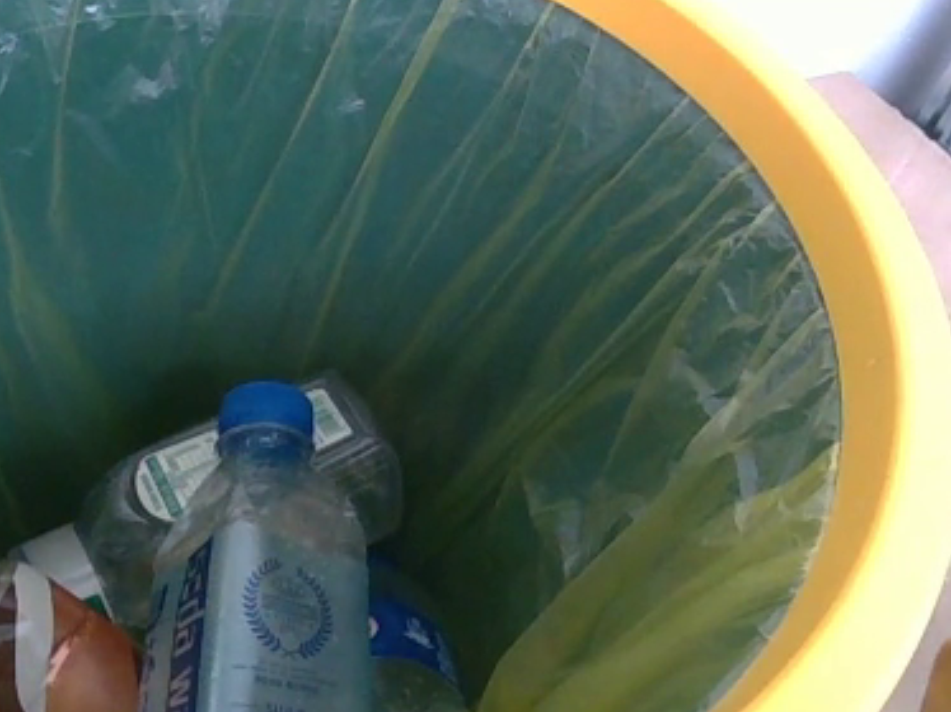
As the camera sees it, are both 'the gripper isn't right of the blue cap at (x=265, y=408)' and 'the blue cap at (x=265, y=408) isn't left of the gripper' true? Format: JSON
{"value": "no"}
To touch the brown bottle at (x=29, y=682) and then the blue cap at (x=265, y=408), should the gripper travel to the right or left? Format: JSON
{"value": "right"}
